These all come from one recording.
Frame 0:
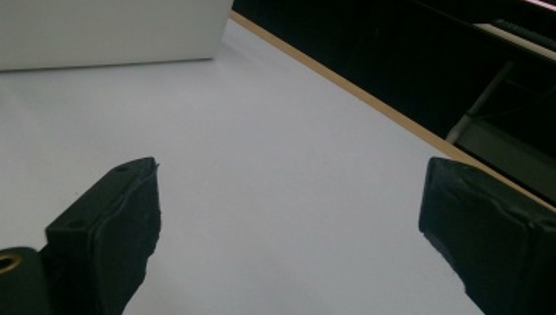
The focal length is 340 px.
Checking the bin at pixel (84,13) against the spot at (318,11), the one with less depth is the bin at pixel (84,13).
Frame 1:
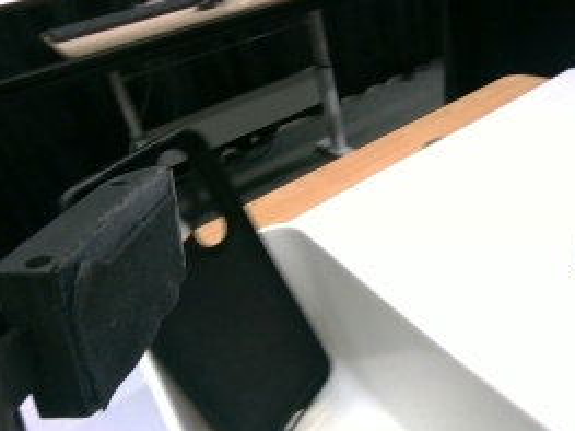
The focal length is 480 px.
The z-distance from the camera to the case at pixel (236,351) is 0.24 metres.
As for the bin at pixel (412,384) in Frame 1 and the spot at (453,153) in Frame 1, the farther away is the spot at (453,153) in Frame 1.
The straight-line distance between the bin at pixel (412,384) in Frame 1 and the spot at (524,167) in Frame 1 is 0.31 metres.
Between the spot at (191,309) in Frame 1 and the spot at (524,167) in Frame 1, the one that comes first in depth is the spot at (191,309) in Frame 1.
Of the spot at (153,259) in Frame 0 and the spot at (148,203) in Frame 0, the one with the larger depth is the spot at (153,259) in Frame 0.
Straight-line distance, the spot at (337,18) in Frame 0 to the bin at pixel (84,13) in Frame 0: 1.42 metres.
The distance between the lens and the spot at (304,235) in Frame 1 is 0.25 metres.
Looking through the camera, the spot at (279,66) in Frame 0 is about 0.49 metres away.
